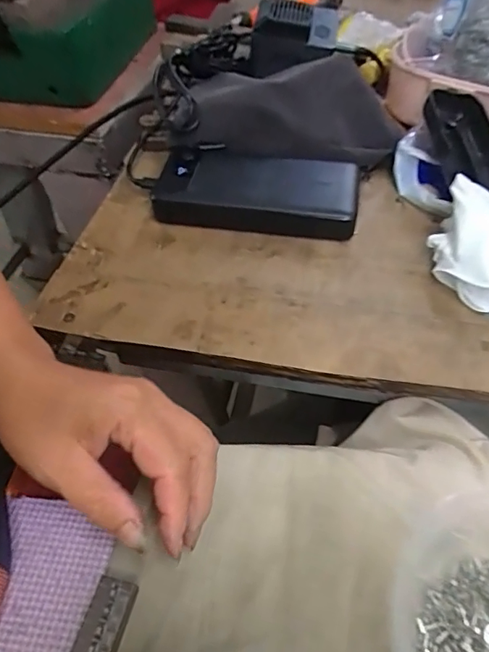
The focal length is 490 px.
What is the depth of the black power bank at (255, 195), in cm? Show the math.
Endpoints: (151, 188), (357, 208)
Physical size: about 16.3 cm
Size in the image = sqrt((357 - 151)^2 + (208 - 188)^2) = 207 px
Depth = focal length * physical size / size in the image = 490 * 16.3 / 207 = 38.6 cm
